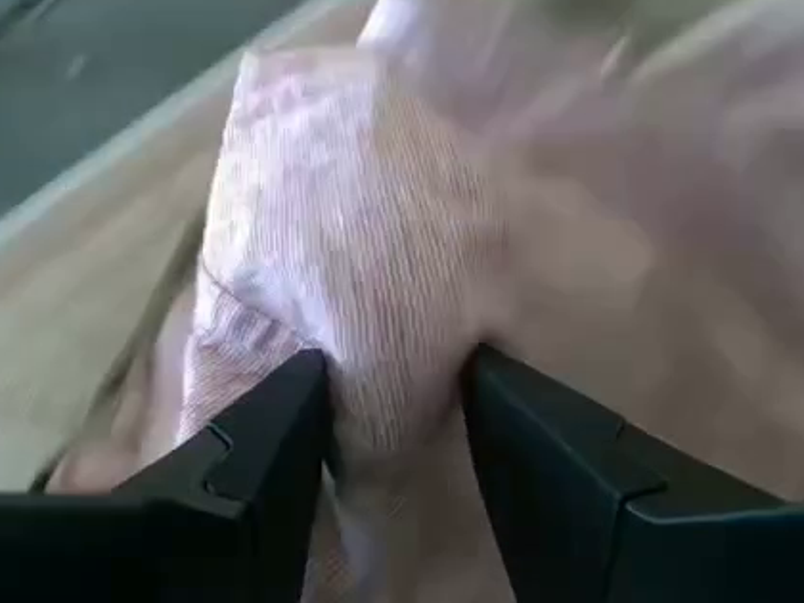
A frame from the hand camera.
### hand lined up w/ the pale pink garment at [374, 200] to within 5 centimeters?
Yes.

